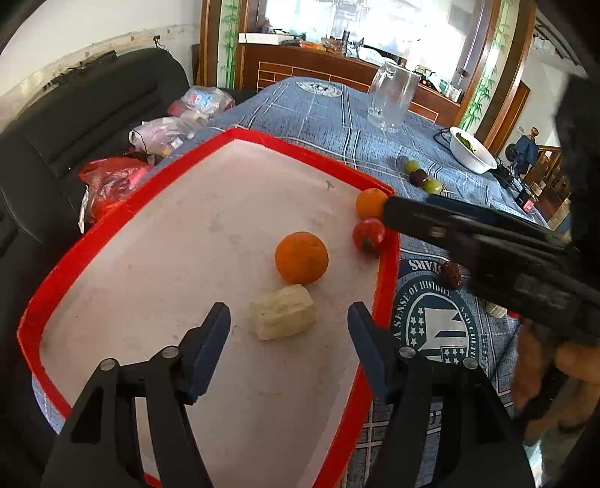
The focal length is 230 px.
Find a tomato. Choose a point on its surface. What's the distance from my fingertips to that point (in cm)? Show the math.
Where the fingertips would meet: pixel (288, 306), depth ≈ 13.1 cm
Tomato: pixel (369, 231), depth ≈ 17.9 cm
Ahead = object depth - fingertip depth = 17.9 - 13.1 = 4.8 cm
Right of the fingertips ≈ 6.6 cm
Down from the fingertips ≈ -4.7 cm
Distance = sqrt(ahead^2 + right^2 + down^2) = sqrt(4.8^2 + 6.6^2 + (-4.7)^2) = 9.4 cm
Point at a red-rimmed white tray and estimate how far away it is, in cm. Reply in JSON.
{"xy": [280, 416], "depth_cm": 10.8}
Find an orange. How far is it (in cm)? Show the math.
Position in the image: (300, 256)
Opposite edges: (278, 270), (325, 246)
Apparent size = sqrt((325 - 278)^2 + (270 - 246)^2) = 53 px
Real size ≈ 3.6 cm
Depth = focal length * real size / apparent size = 230 * 3.6 / 53 = 15.6 cm
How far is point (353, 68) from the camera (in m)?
0.838
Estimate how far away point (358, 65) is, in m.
0.819
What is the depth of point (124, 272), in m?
0.138
